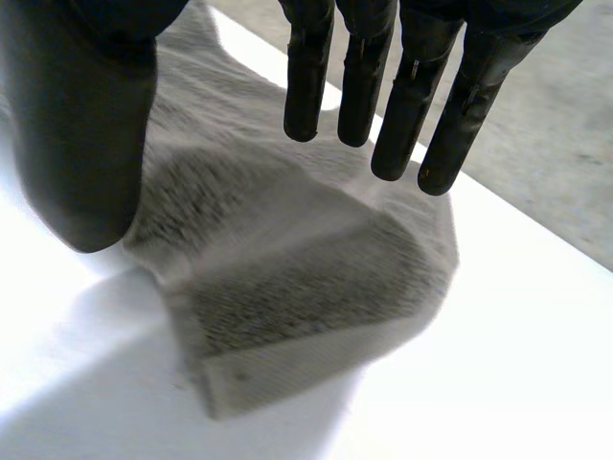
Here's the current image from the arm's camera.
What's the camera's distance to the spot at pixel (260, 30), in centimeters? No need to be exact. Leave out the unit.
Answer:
71
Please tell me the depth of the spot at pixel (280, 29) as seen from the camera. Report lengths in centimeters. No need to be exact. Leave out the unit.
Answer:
69
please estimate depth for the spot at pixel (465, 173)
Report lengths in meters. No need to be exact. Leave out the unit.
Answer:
0.60
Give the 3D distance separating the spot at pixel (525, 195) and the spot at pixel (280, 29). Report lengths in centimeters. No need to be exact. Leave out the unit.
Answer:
51
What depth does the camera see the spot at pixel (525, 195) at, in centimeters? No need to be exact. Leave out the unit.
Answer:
57
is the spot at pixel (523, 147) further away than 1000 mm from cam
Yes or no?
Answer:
no
